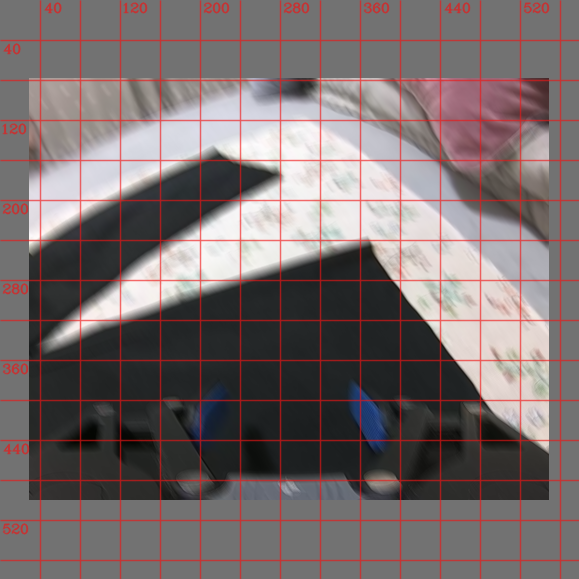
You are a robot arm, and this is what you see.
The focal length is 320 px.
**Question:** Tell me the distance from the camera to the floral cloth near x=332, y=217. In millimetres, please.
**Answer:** Around 308 mm

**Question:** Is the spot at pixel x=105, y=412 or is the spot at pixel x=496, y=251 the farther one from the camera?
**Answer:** The spot at pixel x=496, y=251

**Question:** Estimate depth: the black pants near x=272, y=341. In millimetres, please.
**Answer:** Around 212 mm

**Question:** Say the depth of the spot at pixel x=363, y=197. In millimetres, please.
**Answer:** Around 324 mm

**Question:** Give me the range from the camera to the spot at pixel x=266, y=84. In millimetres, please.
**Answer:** Around 786 mm

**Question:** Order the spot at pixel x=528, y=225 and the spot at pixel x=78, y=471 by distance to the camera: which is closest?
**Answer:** The spot at pixel x=78, y=471

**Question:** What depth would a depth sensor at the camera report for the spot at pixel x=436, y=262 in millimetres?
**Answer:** Around 238 mm

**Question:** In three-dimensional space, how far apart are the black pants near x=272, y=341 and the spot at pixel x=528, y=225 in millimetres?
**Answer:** Around 266 mm

